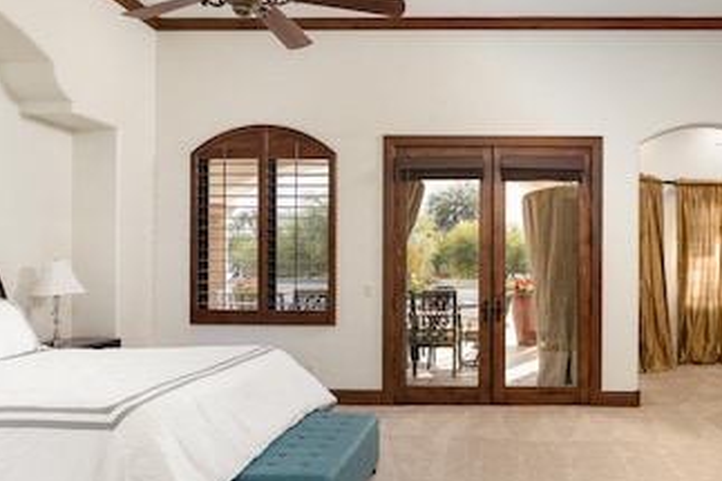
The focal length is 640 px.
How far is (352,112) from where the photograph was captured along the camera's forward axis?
612cm

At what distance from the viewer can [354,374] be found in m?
6.03

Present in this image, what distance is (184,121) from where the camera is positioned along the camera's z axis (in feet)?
21.2

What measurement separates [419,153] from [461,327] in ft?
5.45

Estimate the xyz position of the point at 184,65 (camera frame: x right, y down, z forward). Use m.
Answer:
(-1.57, -1.62, 6.47)

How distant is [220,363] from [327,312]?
7.92 feet

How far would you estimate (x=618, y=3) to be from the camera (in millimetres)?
5207

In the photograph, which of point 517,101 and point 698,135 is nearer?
point 517,101

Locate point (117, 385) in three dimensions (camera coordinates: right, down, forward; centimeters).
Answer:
(-104, 65, 309)

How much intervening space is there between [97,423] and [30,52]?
3404 mm

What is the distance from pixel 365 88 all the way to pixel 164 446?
4.21m

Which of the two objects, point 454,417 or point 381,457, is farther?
point 454,417

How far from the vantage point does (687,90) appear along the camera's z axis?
5.51 metres

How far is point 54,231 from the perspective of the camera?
5798mm

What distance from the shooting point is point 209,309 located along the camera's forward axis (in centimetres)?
635

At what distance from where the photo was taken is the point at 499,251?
18.9 feet

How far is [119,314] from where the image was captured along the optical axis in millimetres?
5994

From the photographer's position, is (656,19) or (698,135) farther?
(698,135)

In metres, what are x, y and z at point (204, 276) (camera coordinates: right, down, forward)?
(-1.39, 0.34, 6.39)

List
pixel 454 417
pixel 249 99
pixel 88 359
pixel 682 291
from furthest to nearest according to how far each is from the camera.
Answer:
1. pixel 682 291
2. pixel 249 99
3. pixel 454 417
4. pixel 88 359

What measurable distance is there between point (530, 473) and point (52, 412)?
2.63 m

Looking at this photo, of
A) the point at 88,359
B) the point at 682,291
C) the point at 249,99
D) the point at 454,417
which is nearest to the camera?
the point at 88,359

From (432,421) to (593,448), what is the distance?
1.40 m
